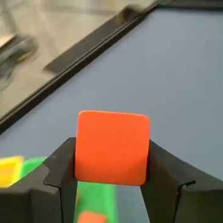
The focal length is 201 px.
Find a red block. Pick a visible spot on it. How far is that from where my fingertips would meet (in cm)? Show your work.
Where the fingertips would meet: at (107, 148), depth: about 11.0 cm
Red block: at (112, 146), depth: about 8.4 cm
Ahead = object depth - fingertip depth = 8.4 - 11.0 = -2.6 cm
Right of the fingertips: about 0.0 cm
Down from the fingertips: about -0.5 cm
Distance = sqrt(ahead^2 + right^2 + down^2) = sqrt((-2.6)^2 + 0.0^2 + (-0.5)^2) = 2.6 cm
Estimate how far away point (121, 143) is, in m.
0.084
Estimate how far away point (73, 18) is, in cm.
334.1
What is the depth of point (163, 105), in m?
0.352
